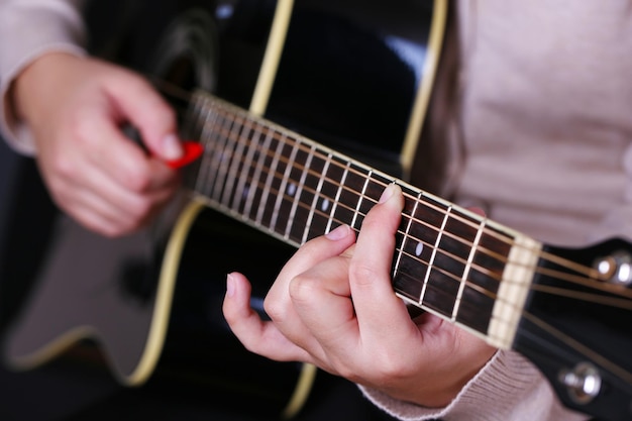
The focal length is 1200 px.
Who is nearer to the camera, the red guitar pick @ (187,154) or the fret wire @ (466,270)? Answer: fret wire
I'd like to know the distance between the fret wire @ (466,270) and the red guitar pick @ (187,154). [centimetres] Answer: 27.0
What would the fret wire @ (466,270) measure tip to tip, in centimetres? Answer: 4.1
